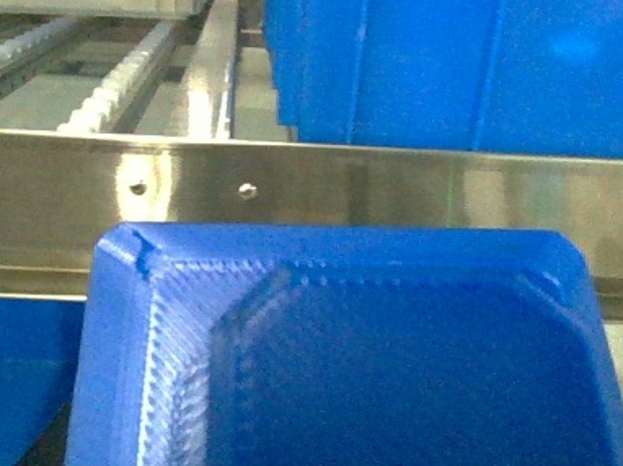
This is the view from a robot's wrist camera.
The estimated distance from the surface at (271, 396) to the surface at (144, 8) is 0.957 m.
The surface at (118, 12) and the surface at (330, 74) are 0.703 m apart.
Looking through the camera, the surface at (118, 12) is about 0.925 m away.
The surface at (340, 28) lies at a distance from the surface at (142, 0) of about 0.695 m.
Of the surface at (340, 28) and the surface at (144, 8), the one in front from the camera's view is the surface at (340, 28).
